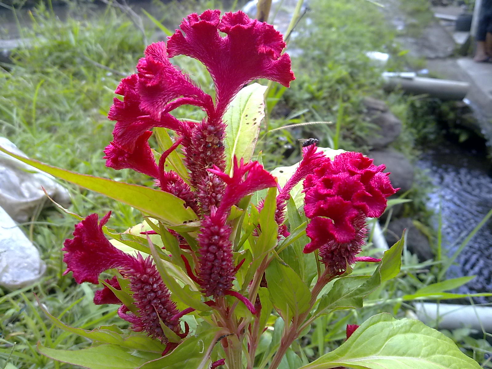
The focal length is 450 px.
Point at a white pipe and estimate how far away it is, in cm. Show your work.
Pixel: (428, 86)
Endpoints: (385, 81), (467, 91)
Size in pixels = sqrt((467 - 385)^2 + (91 - 81)^2) = 83 px
Actual size ≈ 49.6 cm
Distance from the camera = focal length * actual size / size in pixels = 450 * 49.6 / 83 = 268.9 cm
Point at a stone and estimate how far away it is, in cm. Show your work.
Pixel: (412, 238)
Endpoints: (390, 222), (433, 256)
Size in pixels = sqrt((433 - 390)^2 + (256 - 222)^2) = 55 px
Actual size ≈ 22.1 cm
Distance from the camera = focal length * actual size / size in pixels = 450 * 22.1 / 55 = 180.8 cm
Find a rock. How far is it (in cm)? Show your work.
Pixel: (381, 124)
Endpoints: (374, 98), (386, 145)
Size in pixels = sqrt((386 - 374)^2 + (145 - 98)^2) = 49 px
Actual size ≈ 23.1 cm
Distance from the camera = focal length * actual size / size in pixels = 450 * 23.1 / 49 = 212.1 cm
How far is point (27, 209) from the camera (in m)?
1.192
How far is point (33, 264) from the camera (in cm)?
105.5
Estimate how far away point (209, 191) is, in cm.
58.2
